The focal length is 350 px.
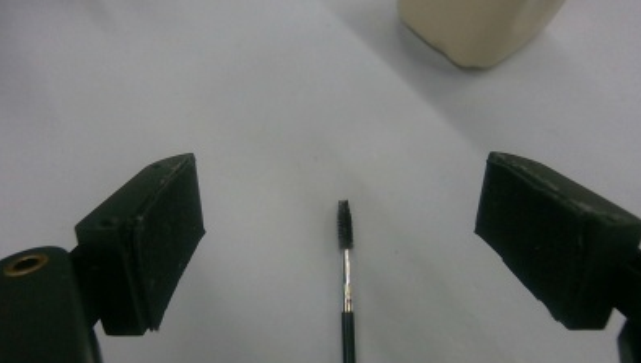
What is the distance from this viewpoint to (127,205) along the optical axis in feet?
0.226

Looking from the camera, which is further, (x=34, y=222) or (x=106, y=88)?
(x=106, y=88)

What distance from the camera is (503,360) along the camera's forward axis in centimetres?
15.7

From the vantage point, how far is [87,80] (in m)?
0.239

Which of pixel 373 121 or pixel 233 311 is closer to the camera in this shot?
pixel 233 311

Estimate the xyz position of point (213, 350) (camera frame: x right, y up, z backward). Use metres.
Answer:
(-0.050, -0.080, -0.165)

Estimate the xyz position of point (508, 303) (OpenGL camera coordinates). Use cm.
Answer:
(8.8, -5.7, -16.7)

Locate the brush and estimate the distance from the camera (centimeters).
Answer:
(345, 272), 17.6 centimeters

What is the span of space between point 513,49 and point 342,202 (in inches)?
5.59

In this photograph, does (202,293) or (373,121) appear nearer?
(202,293)

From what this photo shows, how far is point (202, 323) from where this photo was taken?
0.559ft

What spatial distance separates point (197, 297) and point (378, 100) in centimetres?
15.3

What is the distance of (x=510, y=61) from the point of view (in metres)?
0.229

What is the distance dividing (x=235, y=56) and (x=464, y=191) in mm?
172

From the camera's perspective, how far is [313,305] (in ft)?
0.562

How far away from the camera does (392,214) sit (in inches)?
7.44

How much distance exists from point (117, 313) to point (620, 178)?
0.235 m

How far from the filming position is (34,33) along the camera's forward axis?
0.853ft
